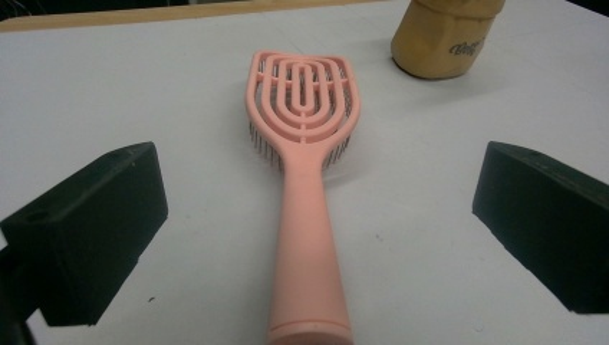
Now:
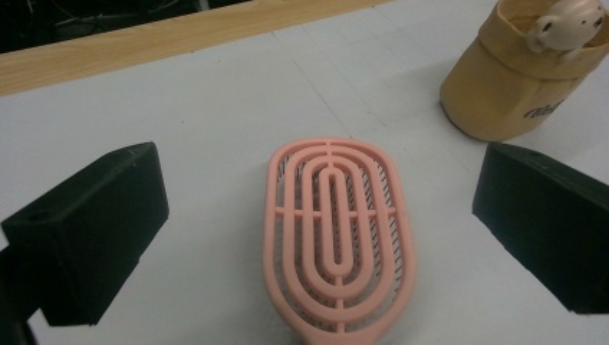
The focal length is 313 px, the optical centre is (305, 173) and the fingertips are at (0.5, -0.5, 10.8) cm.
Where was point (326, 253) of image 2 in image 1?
[294, 101]
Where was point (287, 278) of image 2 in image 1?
[266, 111]
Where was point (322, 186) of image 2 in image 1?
[293, 71]
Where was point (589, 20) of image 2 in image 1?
out of view
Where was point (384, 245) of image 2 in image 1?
[337, 97]
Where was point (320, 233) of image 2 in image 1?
[290, 92]
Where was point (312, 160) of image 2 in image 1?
[286, 59]
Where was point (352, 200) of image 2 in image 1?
[316, 78]
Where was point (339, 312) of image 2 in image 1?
[302, 131]
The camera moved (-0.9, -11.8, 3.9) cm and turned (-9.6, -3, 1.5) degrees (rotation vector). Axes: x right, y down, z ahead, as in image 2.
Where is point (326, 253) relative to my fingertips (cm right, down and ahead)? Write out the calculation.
In image 1: (294, 101)
Lens distortion: small
With the camera's turn undone = (294, 101) rotated by (9.6, 3, -1.5) degrees = (308, 43)
Shift in y = 43 - 253 = -210 px
Pixels from centre = 43 - 173 = -130 px
Depth = (focal length × move down - pixels from centre × move ahead) / shift = (313 × (-11.8) - (-130) × 3.9) / (-210) = (-3693.4 - (-507)) / (-210) = -3186.4 / (-210) = 15.2 cm
Right of the camera = (x - centre x) × depth / focal length = (326 - 305) × 15.2 / 313 = 1.0 cm
Down from the camera = (y - centre y) × depth / focal length = (253 - 173) × 15.2 / 313 = 3.9 cm
From the fingertips = (right, down, depth) - fingertips = (1.0, 3.9, 15.2) - (0.5, -0.5, 10.8) = (0.5, 4.4, 4.4) cm
Would the fingertips close on that exact spot? no
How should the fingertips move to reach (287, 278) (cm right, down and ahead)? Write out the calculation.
In image 1: (266, 111)
Lens distortion: small
With the camera's turn undone = (266, 111) rotated by (9.6, 3, -1.5) degrees = (279, 55)
Shift in y = 55 - 278 = -223 px
Pixels from centre = 55 - 173 = -118 px
Depth = (focal length × move down - pixels from centre × move ahead) / shift = (313 × (-11.8) - (-118) × 3.9) / (-223) = (-3693.4 - (-460.2)) / (-223) = -3233.2 / (-223) = 14.5 cm
Right of the camera = (x - centre x) × depth / focal length = (287 - 305) × 14.5 / 313 = -0.8 cm
Down from the camera = (y - centre y) × depth / focal length = (278 - 173) × 14.5 / 313 = 4.9 cm
From the fingertips = (right, down, depth) - fingertips = (-0.8, 4.9, 14.5) - (0.5, -0.5, 10.8) = (-1.3, 5.4, 3.7) cm
Would the fingertips close on that exact spot? no
